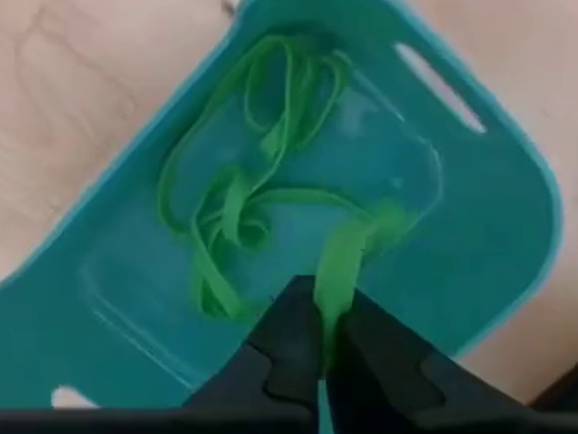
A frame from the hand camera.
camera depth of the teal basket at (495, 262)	15 centimeters
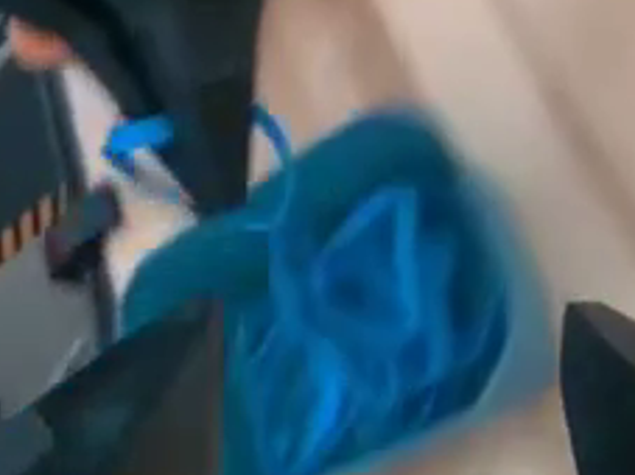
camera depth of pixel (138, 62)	22 centimeters
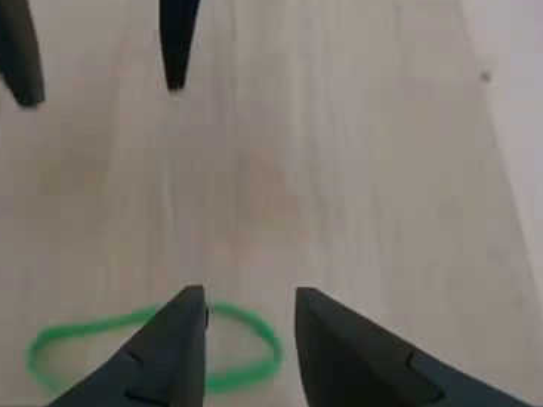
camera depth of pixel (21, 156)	17 centimeters
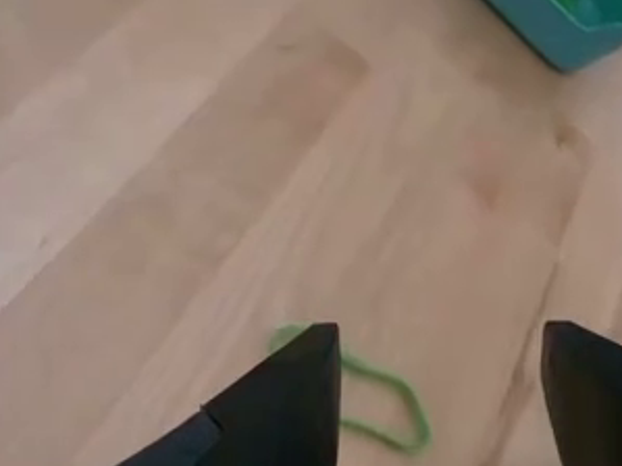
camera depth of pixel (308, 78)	32 centimeters
